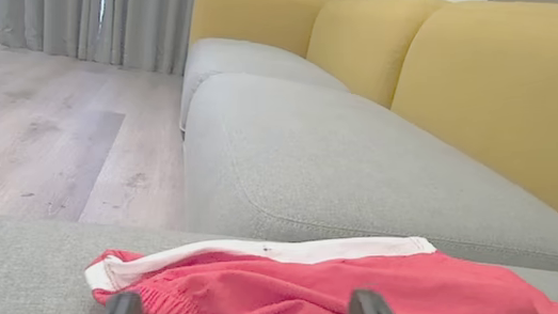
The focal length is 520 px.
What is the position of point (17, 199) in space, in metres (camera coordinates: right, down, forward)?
(-0.657, 0.101, 1.272)

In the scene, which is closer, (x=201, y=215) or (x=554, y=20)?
(x=201, y=215)

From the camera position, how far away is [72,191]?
1386 millimetres

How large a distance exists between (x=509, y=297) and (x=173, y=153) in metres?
1.733

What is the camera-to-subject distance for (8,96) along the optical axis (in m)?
2.247

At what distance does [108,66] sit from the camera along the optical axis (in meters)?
3.432

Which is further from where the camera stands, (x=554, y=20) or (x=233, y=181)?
(x=554, y=20)

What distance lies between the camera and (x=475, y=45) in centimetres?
134.0

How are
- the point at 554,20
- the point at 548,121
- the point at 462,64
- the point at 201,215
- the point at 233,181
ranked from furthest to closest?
the point at 462,64 > the point at 554,20 > the point at 548,121 > the point at 201,215 > the point at 233,181

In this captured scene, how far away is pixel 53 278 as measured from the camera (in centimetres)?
30.5

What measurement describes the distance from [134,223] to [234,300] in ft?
3.604

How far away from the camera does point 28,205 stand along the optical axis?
1245mm

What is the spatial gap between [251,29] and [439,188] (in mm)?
2228

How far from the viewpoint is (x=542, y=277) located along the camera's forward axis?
490 mm

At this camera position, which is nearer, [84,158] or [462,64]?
[462,64]

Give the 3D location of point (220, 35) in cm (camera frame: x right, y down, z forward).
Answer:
(-31.0, -61.3, 286.1)

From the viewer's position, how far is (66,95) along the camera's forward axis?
246.0 cm

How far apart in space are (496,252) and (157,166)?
1.283 metres

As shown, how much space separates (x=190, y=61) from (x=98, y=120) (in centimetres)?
48.0

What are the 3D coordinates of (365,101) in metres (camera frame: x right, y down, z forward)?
(0.232, -0.143, 1.503)

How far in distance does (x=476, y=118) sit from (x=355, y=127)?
0.368m

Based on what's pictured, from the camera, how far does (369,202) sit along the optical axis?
67.9cm

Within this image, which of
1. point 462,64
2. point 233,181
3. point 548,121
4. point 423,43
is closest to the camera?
point 233,181
